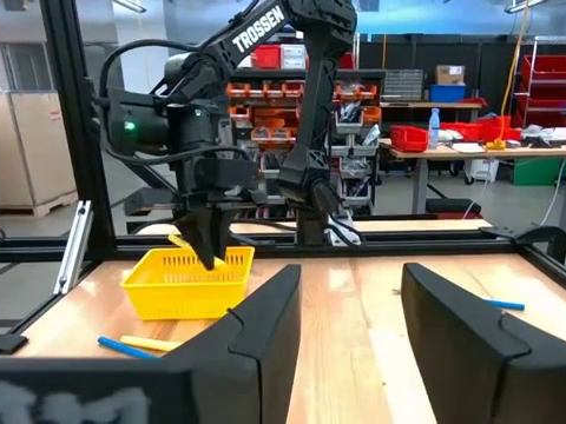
**Question:** What is the true 3D distance from the spot at pixel [280, 81] to the spot at pixel [219, 329], in feet? Leave out the unit.
**Answer:** 7.7

**Question:** distance from camera to the spot at pixel [301, 158], in feet? Leave out the unit.
**Answer:** 2.0

**Question:** Let me know the depth of the spot at pixel [219, 329]. Measure in feet. Leave out the unit.
**Answer:** 0.2

**Question:** I'd like the distance from the camera to the spot at pixel [425, 117]. Measure in feet. Leave out the unit.
**Answer:** 12.5

